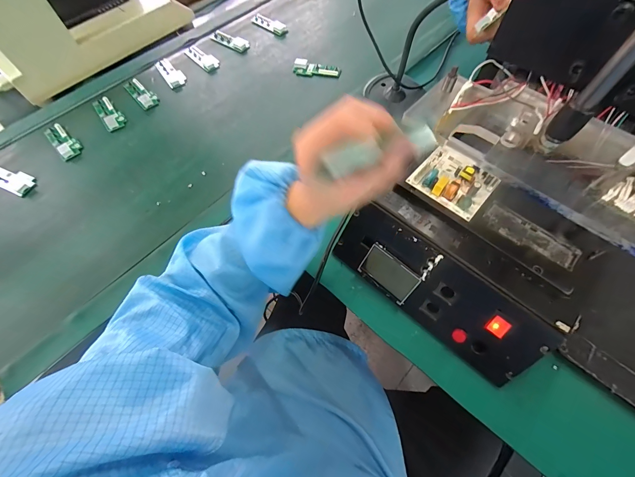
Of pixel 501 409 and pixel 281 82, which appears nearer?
pixel 501 409

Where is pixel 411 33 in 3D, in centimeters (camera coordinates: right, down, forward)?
(14.4, -31.5, 46.0)

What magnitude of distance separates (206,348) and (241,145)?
15.76 inches

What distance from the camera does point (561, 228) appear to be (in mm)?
381

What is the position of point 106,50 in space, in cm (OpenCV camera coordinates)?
(-51.9, -46.2, 73.1)

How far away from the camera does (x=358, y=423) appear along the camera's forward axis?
0.48 m

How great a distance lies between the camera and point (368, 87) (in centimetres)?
56.2

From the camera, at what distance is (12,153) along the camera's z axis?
1.786 ft

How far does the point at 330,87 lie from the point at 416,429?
718 mm

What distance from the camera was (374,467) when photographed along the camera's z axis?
17.63 inches

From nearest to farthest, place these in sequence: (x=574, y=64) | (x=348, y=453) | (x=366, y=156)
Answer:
(x=366, y=156), (x=574, y=64), (x=348, y=453)

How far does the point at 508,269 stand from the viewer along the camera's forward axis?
1.086 feet

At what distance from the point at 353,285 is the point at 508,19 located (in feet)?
1.07

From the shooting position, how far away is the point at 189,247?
1.105 ft

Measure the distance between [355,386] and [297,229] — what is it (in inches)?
14.23

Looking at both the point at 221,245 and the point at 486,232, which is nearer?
the point at 221,245

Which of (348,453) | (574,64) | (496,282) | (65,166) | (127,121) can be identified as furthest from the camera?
(127,121)

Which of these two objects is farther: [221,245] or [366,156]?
[221,245]

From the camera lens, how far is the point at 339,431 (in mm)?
464

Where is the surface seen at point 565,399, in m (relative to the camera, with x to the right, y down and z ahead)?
(0.286, 0.185, 0.343)

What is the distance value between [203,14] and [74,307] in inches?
34.43

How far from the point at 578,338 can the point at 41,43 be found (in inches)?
39.90

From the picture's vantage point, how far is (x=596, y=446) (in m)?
0.33
